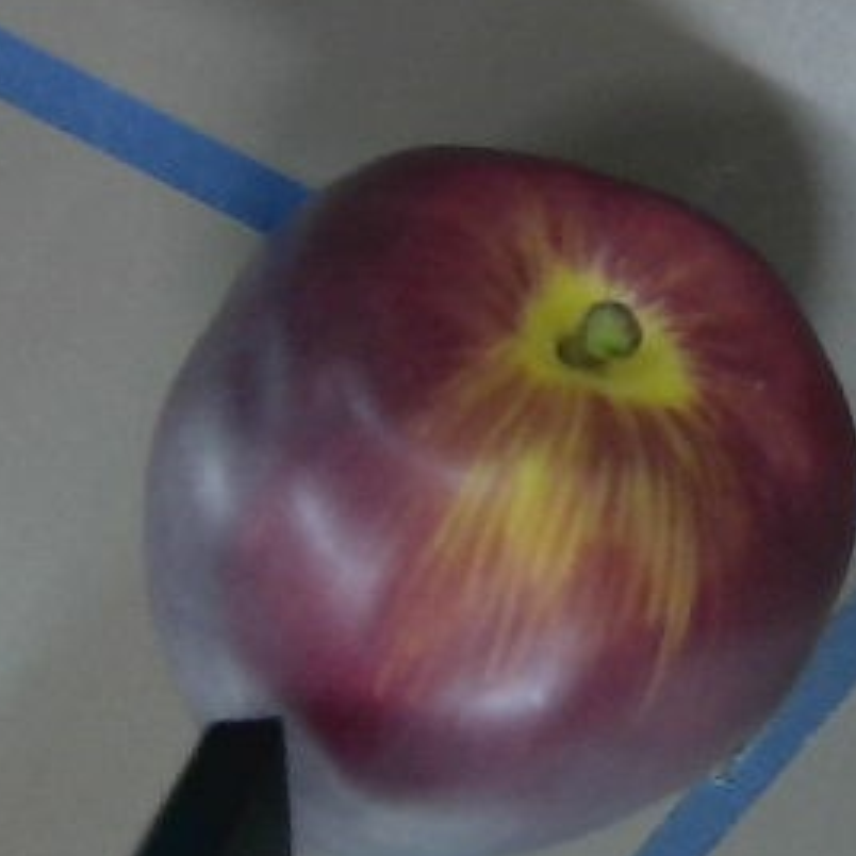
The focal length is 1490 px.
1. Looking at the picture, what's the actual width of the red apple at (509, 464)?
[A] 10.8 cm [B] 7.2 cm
[B]
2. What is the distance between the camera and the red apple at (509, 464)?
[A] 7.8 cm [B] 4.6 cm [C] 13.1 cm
[C]
